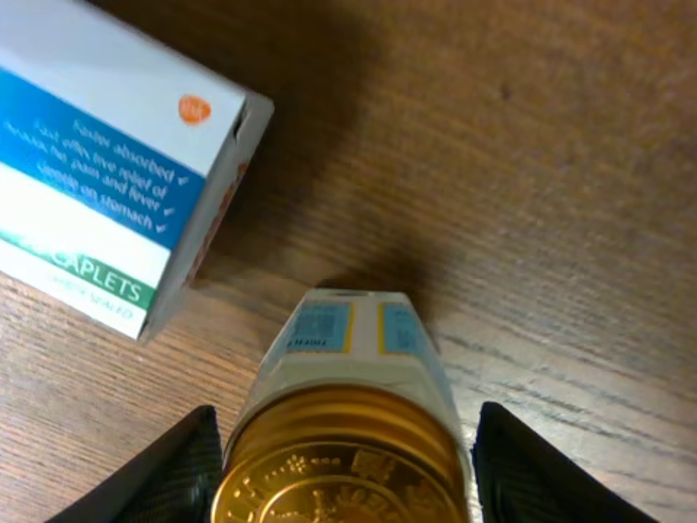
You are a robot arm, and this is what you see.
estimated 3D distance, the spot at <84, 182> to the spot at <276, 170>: 4 centimeters
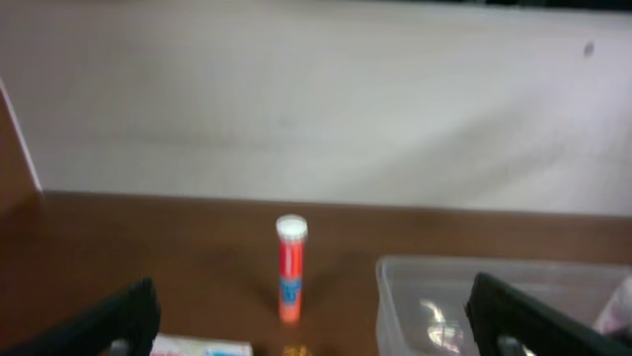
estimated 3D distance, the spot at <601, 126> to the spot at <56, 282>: 97 centimeters
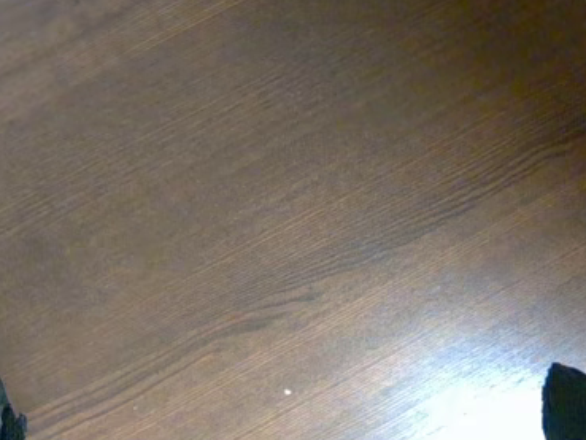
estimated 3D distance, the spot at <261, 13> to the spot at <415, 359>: 35 centimeters
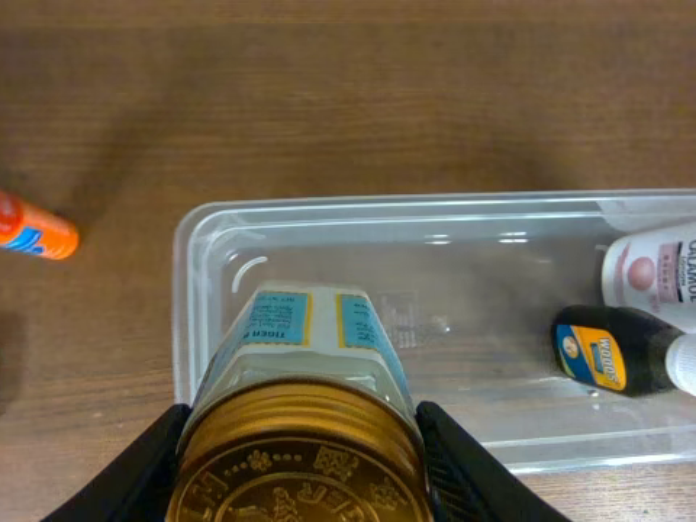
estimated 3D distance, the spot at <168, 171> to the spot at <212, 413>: 27 centimeters
